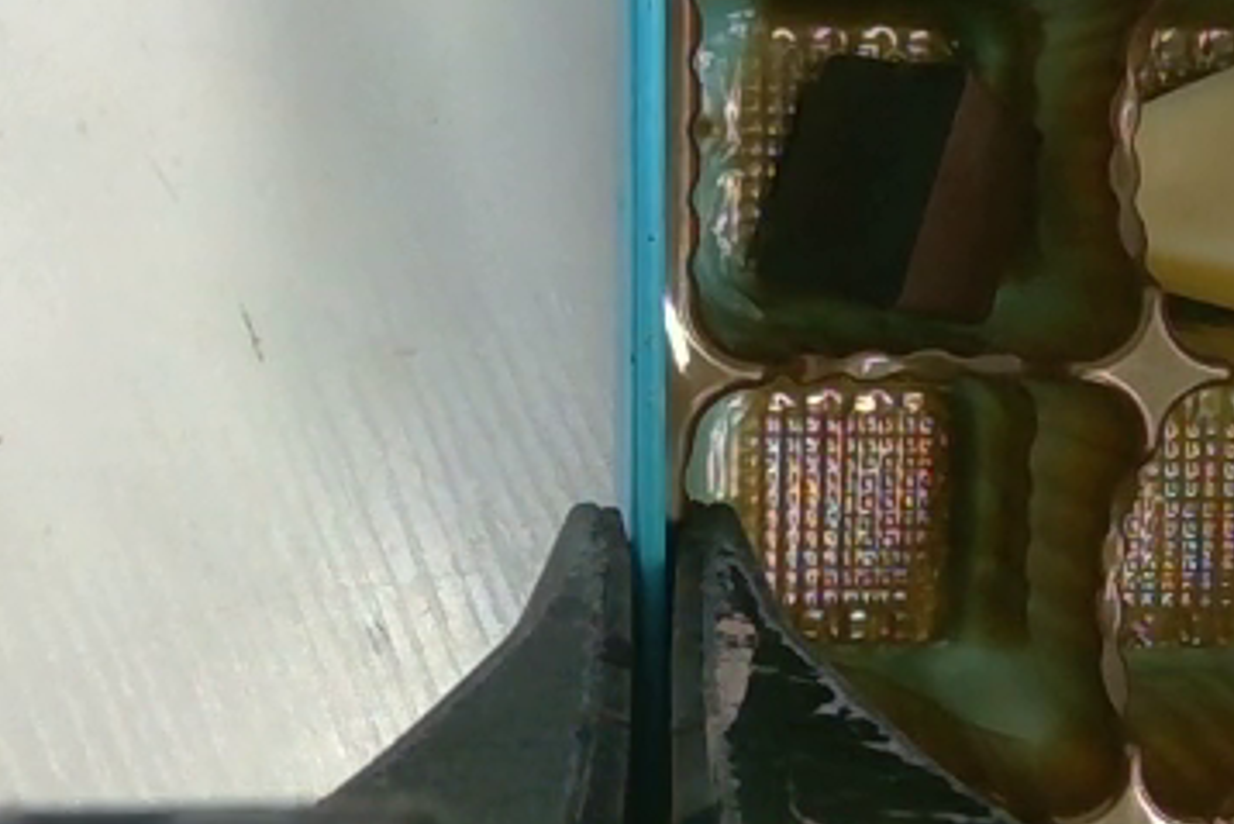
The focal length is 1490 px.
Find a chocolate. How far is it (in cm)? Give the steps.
Pixel: (897, 205)
Edges: (781, 155), (1029, 212)
Size in the image = sqrt((1029 - 781)^2 + (212 - 155)^2) = 254 px
Real size: about 3.3 cm
Depth = focal length * real size / size in the image = 1490 * 3.3 / 254 = 19.4 cm
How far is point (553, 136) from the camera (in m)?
0.196
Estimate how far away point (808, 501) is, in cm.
19.2
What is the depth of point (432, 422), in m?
0.199
